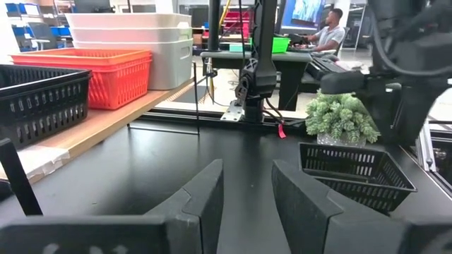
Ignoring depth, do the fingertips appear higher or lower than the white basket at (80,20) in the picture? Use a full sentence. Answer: In the picture, the fingertips appear lower than the white basket at (80,20).
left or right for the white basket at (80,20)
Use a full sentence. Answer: Relative to the gripper, the white basket at (80,20) is on the left.
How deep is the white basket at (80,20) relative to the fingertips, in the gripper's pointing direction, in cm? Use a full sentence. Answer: The approach depth from the fingertips to the white basket at (80,20) is about 31.7 cm.
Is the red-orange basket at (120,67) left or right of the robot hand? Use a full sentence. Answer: Compared with the jaws, the red-orange basket at (120,67) is off to the left.
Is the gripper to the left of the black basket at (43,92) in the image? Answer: no
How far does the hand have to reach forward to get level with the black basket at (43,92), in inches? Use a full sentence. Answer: The gripper's remaining advance to be level with the black basket at (43,92) is 4.7 in.
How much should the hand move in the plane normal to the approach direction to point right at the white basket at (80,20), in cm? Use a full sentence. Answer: The alignment correction needed for the white basket at (80,20) in the tool frame is 25.5 cm left and 9.6 cm up.
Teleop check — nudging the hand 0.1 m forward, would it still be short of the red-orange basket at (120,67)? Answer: yes
